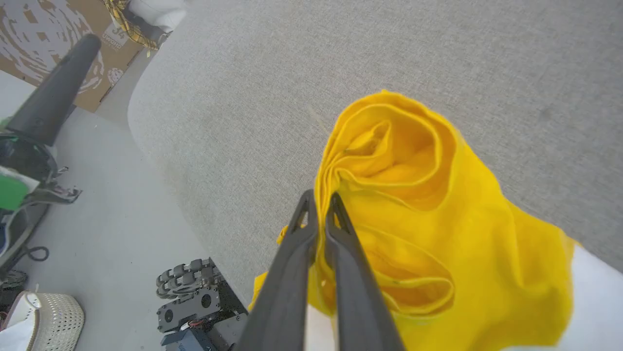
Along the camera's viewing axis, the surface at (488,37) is 0.172 m out.
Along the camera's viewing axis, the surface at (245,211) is 0.227 m out.
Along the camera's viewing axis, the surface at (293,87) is 0.235 m out.
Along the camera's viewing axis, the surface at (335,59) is 0.222 m out.
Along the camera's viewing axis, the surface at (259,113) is 0.246 m out.
